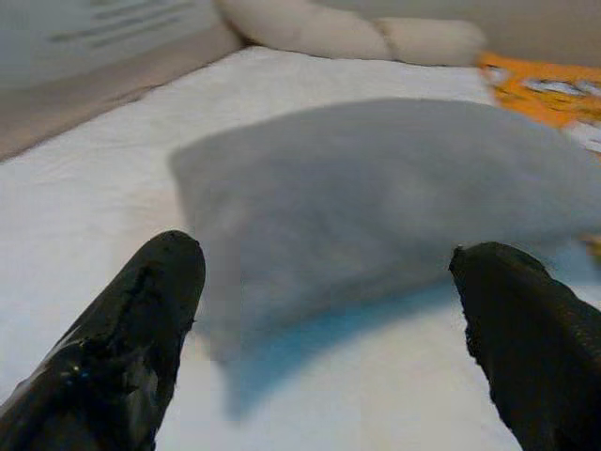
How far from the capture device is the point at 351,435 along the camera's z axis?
26.2 centimetres

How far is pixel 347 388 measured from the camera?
0.286m

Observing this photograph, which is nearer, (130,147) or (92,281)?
(92,281)

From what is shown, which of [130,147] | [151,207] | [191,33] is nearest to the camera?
[151,207]

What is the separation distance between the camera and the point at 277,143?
1.040ft

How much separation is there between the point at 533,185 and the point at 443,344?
5.90 inches

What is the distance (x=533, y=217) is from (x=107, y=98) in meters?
0.695

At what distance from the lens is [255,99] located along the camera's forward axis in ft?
2.487

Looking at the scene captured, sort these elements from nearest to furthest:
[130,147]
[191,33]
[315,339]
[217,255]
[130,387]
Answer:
[130,387], [217,255], [315,339], [130,147], [191,33]

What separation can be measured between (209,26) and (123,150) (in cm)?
59.0

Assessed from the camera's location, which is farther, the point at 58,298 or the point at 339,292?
the point at 58,298

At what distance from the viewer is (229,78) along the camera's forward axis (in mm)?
845

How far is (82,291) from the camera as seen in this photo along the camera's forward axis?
0.341 metres

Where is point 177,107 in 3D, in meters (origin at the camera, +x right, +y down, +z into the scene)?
(-0.225, -0.213, 0.696)

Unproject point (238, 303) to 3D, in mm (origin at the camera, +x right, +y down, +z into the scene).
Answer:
(-38, 49, 238)

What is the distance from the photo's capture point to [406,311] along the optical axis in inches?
13.57

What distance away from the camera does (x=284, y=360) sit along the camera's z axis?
301mm

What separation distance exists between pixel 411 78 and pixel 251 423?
86.9cm

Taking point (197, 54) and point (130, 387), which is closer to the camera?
point (130, 387)

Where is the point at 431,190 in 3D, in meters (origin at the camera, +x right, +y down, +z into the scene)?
(0.098, -0.026, 0.288)

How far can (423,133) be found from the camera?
1.072 feet

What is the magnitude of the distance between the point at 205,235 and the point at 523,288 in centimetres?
22.6

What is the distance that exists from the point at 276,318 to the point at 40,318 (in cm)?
21.5
